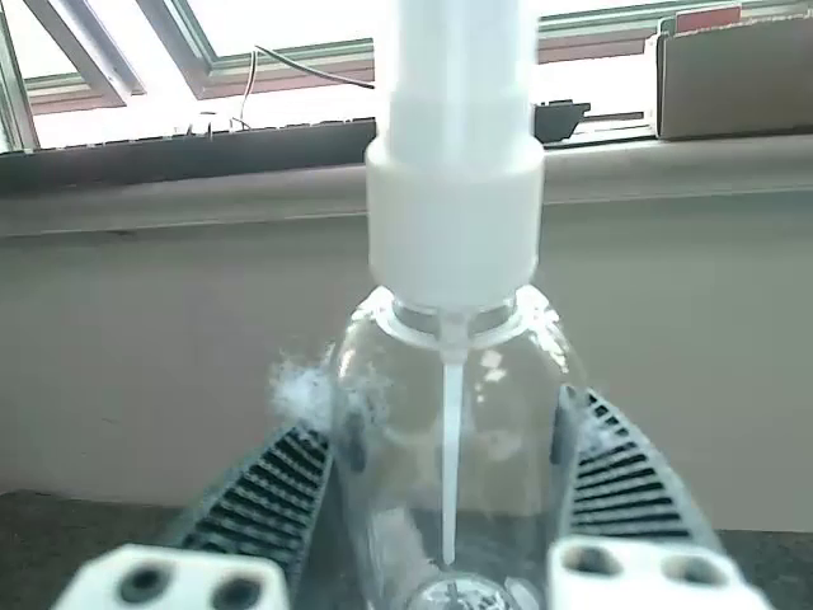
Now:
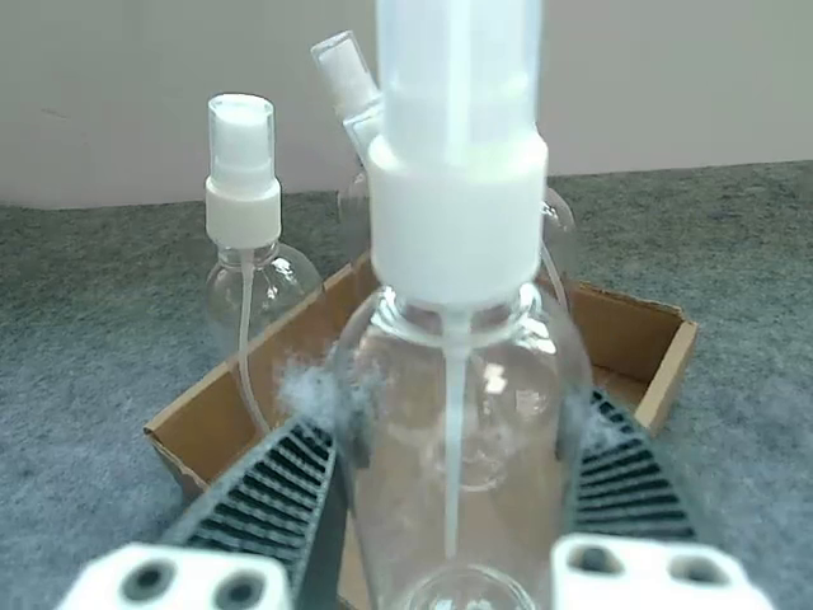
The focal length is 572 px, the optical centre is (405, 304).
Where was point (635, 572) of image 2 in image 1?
on the gripper
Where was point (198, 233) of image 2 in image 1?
hidden
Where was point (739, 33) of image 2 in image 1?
[761, 431]
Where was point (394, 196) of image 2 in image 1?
moved
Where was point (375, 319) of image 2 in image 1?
moved
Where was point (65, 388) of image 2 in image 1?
out of view
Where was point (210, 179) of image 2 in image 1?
out of view
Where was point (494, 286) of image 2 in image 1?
moved
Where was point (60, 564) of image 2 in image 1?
out of view
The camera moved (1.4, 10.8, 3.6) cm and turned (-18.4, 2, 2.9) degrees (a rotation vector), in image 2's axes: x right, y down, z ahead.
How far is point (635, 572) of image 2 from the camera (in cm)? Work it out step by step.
Match in image 1: it moves with the camera, so can't triangulate
Depth ~ 6.7 cm
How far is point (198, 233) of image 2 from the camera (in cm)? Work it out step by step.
Match in image 1: hidden, so can't triangulate
Depth ~ 41.2 cm
